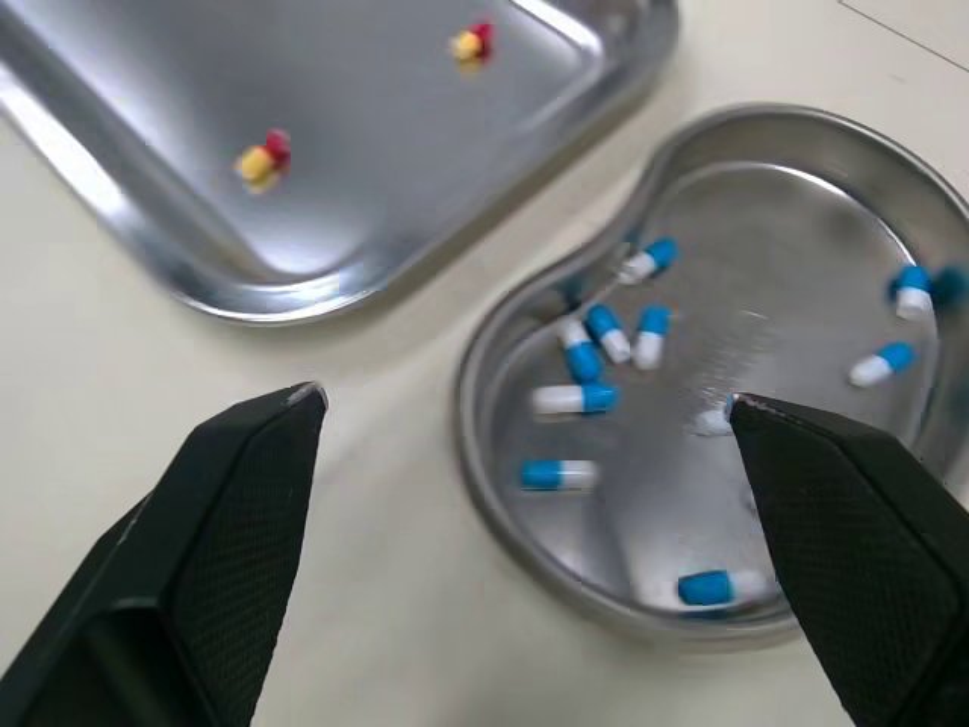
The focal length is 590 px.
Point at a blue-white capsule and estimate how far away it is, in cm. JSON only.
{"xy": [542, 476], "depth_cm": 16.2}
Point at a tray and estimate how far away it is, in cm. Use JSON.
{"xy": [143, 97], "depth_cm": 23.0}
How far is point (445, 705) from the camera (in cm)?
14.2
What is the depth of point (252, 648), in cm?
6.9
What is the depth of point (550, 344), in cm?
17.8
